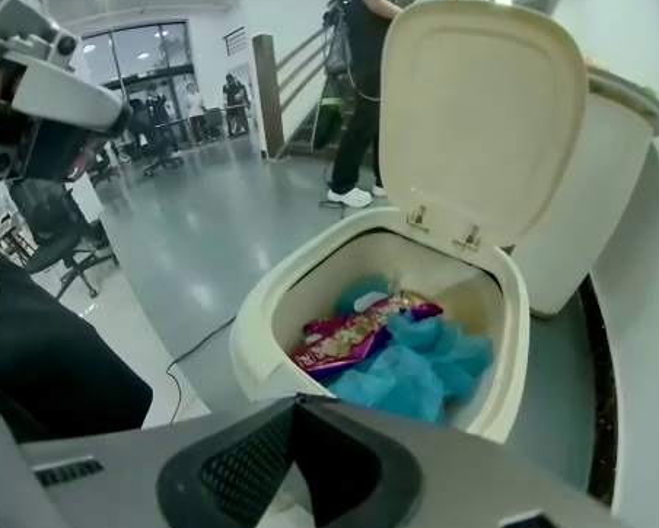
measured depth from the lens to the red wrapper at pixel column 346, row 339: 25 cm
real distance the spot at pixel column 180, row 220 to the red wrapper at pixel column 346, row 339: 145 cm
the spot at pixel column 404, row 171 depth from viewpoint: 26 cm
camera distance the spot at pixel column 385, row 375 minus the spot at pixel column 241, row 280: -66 cm
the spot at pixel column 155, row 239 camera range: 108 cm
